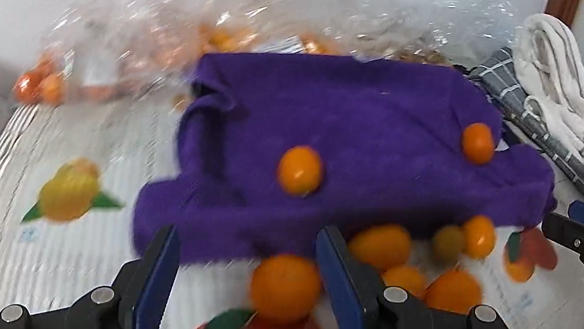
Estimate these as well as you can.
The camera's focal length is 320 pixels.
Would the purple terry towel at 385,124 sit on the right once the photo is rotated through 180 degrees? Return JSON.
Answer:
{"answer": "no"}
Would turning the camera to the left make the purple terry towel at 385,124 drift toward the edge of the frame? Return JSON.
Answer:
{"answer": "yes"}
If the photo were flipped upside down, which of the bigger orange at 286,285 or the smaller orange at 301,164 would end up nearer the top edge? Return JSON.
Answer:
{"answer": "the bigger orange"}
